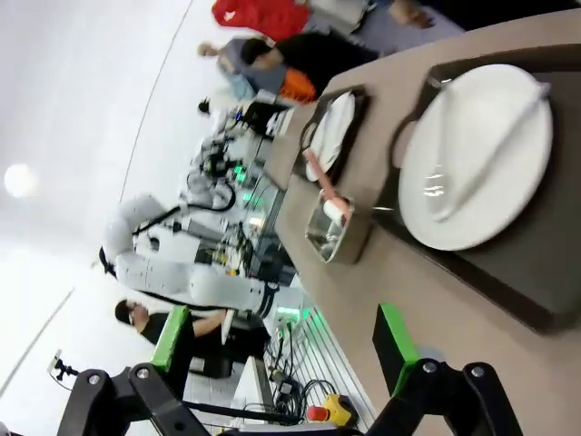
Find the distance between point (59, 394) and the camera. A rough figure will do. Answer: Approximately 2328mm
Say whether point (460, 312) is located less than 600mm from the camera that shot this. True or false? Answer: True
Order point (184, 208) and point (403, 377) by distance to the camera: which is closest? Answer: Point (403, 377)
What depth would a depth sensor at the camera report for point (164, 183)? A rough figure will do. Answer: Approximately 4575mm
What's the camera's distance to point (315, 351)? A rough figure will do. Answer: Approximately 942mm
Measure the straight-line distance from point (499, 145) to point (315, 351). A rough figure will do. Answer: Approximately 797mm
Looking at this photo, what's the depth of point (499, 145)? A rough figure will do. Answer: Approximately 331mm
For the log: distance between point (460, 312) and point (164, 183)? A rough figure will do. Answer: Approximately 4769mm
